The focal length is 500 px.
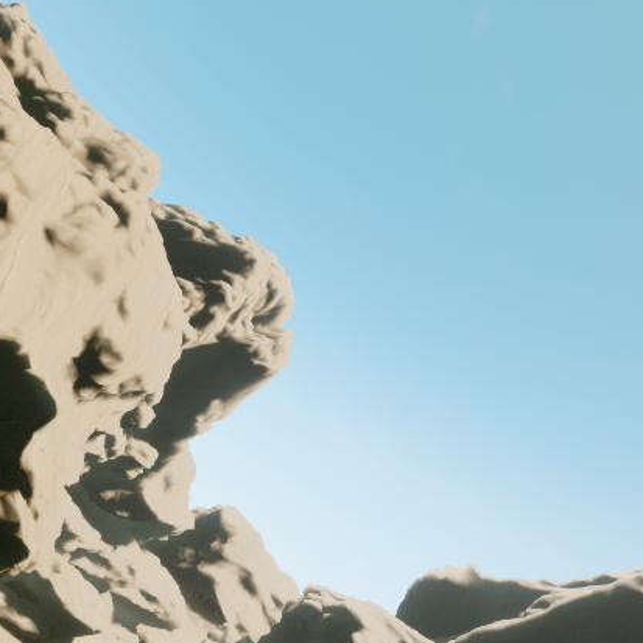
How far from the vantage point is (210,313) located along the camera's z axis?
5333 cm

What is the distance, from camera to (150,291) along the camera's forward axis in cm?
3347

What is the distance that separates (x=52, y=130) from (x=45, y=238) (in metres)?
15.6

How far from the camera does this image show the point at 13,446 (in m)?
18.2

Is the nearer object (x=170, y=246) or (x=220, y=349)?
(x=170, y=246)

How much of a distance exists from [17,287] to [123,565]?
53326 mm

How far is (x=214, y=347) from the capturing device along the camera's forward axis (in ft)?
196

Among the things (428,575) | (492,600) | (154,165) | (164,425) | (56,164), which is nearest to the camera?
(56,164)

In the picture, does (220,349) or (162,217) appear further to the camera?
(220,349)

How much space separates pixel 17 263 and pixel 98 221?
8506 millimetres

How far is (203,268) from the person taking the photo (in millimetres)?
53599

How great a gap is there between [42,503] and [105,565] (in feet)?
163

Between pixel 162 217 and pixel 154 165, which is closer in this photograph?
pixel 154 165

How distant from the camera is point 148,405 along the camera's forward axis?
149ft

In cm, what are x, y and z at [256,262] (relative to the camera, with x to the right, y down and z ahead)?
(-796, -719, 5767)

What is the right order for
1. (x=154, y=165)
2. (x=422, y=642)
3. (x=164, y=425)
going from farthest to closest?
(x=164, y=425) > (x=422, y=642) > (x=154, y=165)

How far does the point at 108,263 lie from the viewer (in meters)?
28.7

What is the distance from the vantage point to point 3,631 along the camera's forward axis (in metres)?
43.1

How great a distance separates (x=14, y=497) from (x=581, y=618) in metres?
52.0

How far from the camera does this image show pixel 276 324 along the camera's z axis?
70.9 meters

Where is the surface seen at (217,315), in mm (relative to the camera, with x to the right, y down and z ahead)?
(-11704, -904, 53875)

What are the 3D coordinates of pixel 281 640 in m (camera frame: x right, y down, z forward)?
(-5.13, 36.23, 60.37)

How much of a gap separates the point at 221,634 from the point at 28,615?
2228 centimetres
